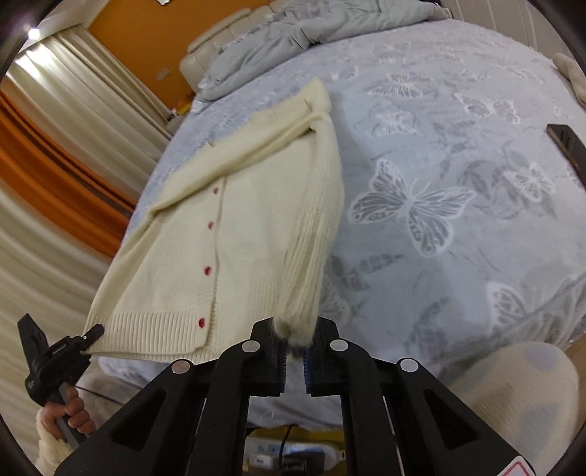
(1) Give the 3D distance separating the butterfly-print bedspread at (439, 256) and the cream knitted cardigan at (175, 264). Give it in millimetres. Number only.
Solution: 365
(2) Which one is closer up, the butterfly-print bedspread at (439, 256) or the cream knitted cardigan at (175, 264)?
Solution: butterfly-print bedspread
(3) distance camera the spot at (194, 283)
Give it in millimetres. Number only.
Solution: 296
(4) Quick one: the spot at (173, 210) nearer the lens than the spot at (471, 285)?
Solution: No
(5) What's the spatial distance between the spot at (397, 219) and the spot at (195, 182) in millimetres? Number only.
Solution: 390
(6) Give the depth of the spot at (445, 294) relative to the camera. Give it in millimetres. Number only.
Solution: 159
